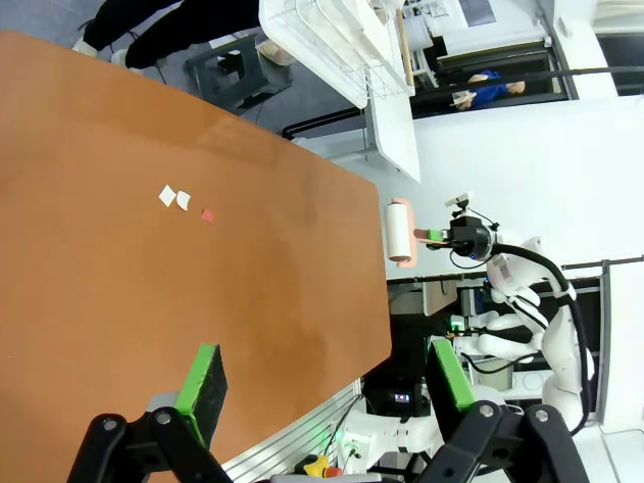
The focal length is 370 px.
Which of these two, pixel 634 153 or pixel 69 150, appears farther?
pixel 634 153

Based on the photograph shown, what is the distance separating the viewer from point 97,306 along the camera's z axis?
0.373 metres

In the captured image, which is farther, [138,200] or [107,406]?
[138,200]

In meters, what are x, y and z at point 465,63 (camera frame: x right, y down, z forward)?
(1.357, -1.683, 3.043)

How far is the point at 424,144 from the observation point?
2.129 metres

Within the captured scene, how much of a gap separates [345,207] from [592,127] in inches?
69.76

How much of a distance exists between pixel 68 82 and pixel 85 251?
21.4 centimetres

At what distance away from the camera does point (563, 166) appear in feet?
5.917

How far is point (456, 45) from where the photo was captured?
313.0cm

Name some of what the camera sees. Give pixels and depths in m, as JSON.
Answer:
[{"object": "scraps", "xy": [168, 195], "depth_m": 0.493}, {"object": "table", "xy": [149, 303], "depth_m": 0.441}]

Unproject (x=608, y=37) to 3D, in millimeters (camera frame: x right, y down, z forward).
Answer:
(2977, -2142, 2559)

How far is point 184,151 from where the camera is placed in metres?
0.527

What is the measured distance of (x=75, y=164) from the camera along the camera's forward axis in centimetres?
36.4

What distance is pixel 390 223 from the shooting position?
27.27 inches

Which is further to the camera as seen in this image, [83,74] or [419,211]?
[419,211]

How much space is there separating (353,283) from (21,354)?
83.1 centimetres

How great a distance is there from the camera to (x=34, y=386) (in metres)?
0.280

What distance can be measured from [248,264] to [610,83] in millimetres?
3362
